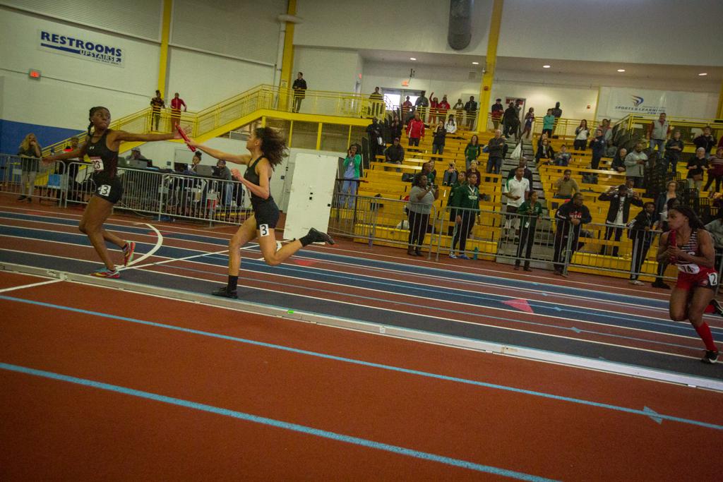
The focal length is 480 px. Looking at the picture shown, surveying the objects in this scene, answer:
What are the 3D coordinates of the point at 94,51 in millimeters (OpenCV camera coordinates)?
(-13079, -9295, 23453)

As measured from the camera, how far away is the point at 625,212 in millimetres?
12984

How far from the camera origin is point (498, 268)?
39.5 feet

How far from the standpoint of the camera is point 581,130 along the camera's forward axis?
2150cm

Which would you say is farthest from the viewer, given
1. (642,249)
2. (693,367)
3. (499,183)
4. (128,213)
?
(499,183)

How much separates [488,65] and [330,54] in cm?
867

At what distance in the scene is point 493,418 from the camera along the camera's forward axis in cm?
344

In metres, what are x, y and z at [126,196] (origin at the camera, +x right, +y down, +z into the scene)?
(-6.72, -1.27, 13.73)

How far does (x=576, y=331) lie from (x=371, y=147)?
15.0 meters

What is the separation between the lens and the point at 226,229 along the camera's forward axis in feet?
44.6

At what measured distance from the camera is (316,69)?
27.2 metres

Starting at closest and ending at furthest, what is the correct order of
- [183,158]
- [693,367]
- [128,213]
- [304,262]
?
[693,367] < [304,262] < [128,213] < [183,158]

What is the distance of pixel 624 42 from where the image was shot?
23500 millimetres

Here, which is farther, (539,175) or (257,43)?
(257,43)

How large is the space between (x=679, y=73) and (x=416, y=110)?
13.6 m

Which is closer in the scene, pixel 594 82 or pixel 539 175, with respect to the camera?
pixel 539 175

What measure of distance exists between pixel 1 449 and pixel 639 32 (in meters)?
28.3

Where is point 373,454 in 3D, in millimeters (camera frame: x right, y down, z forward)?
(72, 1239, 2785)

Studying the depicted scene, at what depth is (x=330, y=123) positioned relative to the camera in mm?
24391

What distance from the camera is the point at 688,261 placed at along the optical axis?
18.5ft

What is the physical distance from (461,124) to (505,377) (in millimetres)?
23546

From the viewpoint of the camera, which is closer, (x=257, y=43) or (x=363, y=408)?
(x=363, y=408)

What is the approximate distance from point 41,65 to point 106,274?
2185 centimetres
